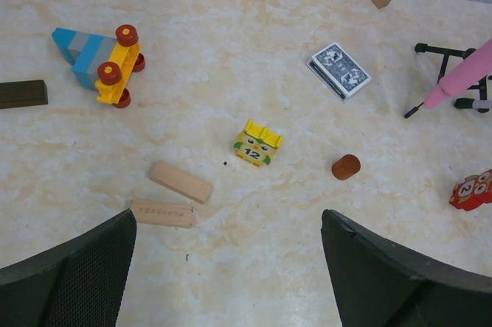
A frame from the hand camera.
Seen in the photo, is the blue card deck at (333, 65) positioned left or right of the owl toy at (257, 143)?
right

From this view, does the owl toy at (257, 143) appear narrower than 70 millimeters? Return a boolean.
True

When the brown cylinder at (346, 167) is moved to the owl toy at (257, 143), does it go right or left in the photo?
left

